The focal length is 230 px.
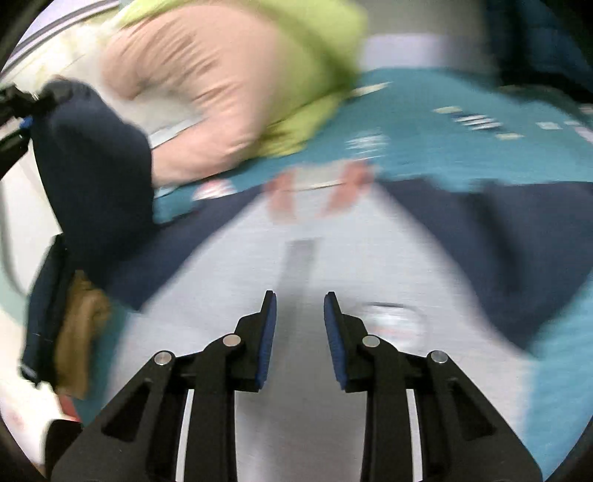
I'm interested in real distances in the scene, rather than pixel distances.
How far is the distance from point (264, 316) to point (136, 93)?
561mm

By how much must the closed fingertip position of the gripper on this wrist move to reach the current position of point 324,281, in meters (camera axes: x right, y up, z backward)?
(0.025, 0.002, -0.076)

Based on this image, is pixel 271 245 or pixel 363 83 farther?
pixel 363 83

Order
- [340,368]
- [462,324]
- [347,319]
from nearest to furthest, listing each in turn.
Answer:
[340,368] → [347,319] → [462,324]

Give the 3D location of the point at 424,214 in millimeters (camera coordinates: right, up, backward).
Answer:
(133, 29, -209)

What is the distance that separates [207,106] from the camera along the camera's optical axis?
0.911 feet

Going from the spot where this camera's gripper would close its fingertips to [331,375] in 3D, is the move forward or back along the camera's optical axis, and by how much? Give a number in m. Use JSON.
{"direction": "forward", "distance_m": 0.022}

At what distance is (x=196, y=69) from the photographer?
0.787ft

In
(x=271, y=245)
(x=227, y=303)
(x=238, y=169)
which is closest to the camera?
(x=227, y=303)

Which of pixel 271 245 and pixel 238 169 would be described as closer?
pixel 271 245

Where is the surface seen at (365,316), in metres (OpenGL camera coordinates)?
(0.056, -0.059, -0.171)

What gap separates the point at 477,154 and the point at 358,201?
0.680ft

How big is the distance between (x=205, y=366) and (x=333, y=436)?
0.414ft

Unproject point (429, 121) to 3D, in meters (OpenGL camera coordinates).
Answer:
(0.236, 0.215, -0.311)

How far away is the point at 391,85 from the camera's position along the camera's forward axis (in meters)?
0.452

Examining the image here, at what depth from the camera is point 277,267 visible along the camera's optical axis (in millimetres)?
231

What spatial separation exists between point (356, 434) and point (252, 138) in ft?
1.277

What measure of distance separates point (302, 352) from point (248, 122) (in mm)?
313

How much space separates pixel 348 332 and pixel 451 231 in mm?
173

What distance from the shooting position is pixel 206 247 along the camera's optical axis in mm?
286

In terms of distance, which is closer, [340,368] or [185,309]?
[340,368]

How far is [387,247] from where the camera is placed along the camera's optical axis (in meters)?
0.203

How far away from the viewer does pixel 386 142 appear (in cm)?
30.6

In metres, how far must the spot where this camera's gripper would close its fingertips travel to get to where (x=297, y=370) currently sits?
0.072

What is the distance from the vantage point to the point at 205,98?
0.269m

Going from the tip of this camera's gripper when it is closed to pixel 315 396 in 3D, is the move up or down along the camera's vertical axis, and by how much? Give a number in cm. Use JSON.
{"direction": "down", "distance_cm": 7.9}

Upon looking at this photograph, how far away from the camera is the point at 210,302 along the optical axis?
0.229 meters
